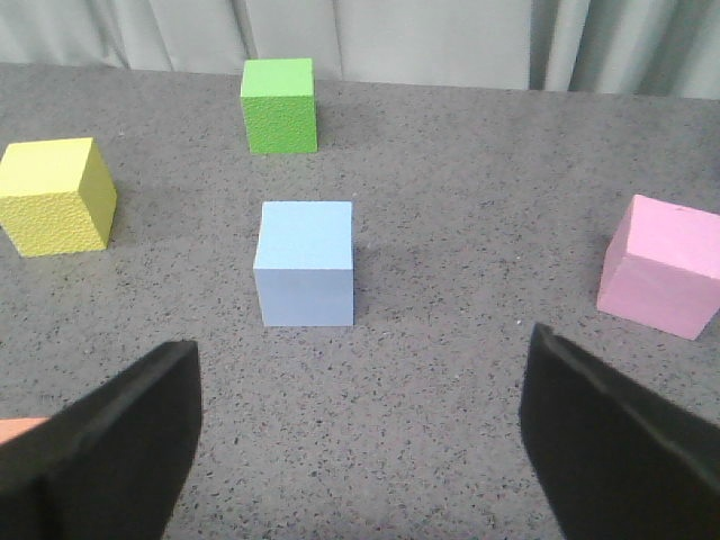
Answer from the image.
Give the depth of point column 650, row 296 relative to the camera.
35.4 centimeters, roughly.
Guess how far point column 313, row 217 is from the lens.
Its depth is about 35.7 centimeters.
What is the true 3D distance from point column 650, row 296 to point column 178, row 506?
It comes to 30.6 centimeters.
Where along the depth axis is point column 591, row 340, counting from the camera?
Point column 591, row 340 sits about 36.5 centimeters away.
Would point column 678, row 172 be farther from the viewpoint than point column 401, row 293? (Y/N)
Y
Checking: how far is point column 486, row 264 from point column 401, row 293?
Somewhere around 7.0 centimeters.
